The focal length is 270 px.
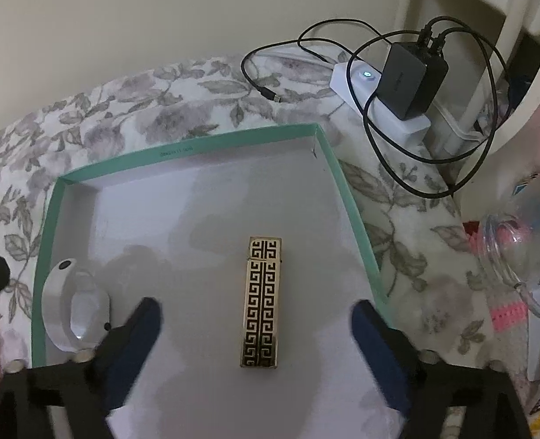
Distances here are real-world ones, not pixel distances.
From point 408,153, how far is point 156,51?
360 mm

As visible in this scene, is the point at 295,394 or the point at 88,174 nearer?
the point at 295,394

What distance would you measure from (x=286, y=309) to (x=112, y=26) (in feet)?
1.365

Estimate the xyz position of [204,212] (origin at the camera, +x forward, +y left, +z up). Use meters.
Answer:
(0.197, 0.049, 0.005)

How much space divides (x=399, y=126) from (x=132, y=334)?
0.251 metres

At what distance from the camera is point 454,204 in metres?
0.208

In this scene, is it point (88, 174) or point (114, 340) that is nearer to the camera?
point (114, 340)

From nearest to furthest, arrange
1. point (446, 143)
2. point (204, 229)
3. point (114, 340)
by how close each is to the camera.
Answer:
point (114, 340) → point (204, 229) → point (446, 143)

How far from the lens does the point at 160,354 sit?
5.80 inches

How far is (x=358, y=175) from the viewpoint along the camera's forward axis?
219 millimetres

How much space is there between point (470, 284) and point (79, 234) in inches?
12.92

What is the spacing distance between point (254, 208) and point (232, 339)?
9.3cm

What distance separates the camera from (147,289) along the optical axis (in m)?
0.168

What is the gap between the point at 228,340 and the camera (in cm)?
15.4

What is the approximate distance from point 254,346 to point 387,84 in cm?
23.5

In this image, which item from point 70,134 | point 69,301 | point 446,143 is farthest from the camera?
point 446,143

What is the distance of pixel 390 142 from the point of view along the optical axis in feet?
0.749

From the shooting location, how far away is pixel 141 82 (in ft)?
0.970

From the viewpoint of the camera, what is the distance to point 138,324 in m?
0.083

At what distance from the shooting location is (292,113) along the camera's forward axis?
0.255m

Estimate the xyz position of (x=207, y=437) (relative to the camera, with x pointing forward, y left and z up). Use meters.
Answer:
(0.123, 0.036, -0.133)

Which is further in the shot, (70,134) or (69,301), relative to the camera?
(70,134)

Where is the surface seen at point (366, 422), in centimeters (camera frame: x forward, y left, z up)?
(12.7, -6.3, -12.6)
